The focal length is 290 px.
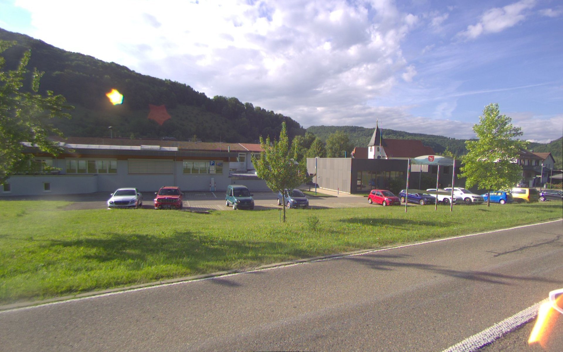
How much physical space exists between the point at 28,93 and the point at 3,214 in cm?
793

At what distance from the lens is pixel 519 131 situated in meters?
22.3

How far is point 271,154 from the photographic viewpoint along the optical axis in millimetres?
12643

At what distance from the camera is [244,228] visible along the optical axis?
985cm

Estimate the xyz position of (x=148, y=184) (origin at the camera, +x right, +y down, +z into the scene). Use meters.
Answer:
(-16.13, 0.77, 34.41)

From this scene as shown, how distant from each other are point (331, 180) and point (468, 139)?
23.4 metres

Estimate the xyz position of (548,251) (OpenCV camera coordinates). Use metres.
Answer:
(5.58, 1.48, 6.08)

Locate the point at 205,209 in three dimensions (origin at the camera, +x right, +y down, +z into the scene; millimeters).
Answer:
(-5429, 2097, 20172)

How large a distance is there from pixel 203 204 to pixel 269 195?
10776 mm

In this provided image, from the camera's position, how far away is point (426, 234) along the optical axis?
7.86 meters

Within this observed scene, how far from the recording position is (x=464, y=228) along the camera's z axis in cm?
879

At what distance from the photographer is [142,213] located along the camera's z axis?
14.6 m

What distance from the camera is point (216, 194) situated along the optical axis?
1290 inches

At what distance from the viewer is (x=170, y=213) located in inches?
636

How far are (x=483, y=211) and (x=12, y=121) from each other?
20.0 meters

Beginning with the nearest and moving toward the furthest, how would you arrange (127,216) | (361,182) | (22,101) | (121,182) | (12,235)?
1. (12,235)
2. (22,101)
3. (127,216)
4. (121,182)
5. (361,182)

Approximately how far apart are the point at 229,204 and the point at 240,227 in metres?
14.9

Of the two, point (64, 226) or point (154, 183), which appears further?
point (154, 183)

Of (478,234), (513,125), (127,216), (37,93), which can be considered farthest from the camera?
(513,125)

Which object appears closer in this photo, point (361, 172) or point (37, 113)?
point (37, 113)

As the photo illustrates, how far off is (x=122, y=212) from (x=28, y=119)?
233 inches

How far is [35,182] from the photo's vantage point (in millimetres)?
28951
